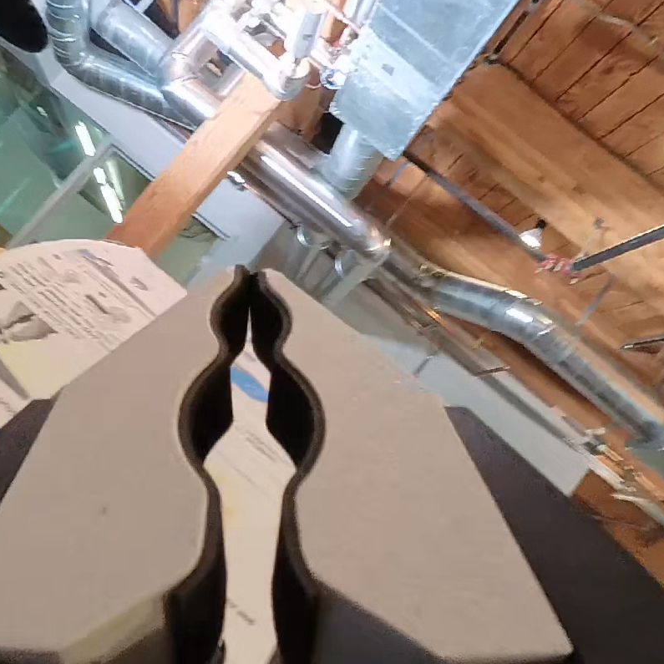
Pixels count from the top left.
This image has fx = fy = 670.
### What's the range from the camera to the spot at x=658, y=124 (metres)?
Looks like 2.861 m.

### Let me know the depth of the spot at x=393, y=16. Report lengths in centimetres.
189.8 cm from the camera.

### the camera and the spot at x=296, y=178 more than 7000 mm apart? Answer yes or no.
no

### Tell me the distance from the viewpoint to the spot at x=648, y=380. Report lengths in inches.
Roughly 174.8 in from the viewpoint.

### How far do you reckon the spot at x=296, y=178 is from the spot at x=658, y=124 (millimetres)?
1452 mm

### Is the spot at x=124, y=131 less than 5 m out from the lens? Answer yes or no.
yes

